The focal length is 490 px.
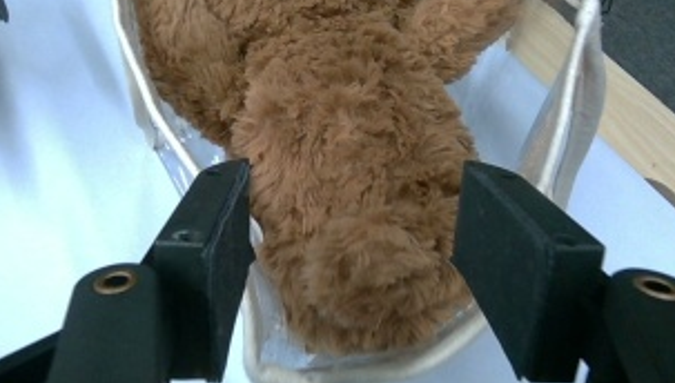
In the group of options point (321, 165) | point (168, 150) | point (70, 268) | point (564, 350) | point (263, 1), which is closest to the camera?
point (564, 350)

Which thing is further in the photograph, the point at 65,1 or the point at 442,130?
the point at 65,1

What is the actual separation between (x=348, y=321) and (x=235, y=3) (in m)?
0.15

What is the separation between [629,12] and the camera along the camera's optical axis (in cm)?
137.7

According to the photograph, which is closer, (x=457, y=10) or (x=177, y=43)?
(x=177, y=43)

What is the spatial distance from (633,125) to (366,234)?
0.36 metres

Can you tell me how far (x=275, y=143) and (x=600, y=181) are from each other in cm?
28.2

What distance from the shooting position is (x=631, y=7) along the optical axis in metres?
1.38

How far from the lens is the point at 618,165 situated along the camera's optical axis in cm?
37.7

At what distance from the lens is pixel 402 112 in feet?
0.63

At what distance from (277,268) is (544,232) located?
12.5cm

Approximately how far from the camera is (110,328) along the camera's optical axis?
0.06 metres

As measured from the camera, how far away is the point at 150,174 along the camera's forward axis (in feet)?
1.22

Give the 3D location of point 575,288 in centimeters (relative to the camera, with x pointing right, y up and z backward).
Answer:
(3.4, -1.4, -7.3)

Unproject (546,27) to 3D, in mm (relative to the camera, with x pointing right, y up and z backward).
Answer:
(191, 150, -446)

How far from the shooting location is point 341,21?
0.678ft

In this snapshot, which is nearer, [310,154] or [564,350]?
[564,350]

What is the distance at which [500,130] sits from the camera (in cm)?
39.0

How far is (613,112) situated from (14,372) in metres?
0.47

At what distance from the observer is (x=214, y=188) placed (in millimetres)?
89

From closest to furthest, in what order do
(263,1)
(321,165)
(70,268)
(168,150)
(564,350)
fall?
(564,350)
(321,165)
(263,1)
(70,268)
(168,150)

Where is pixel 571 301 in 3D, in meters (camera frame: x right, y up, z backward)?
(0.034, -0.016, -0.074)
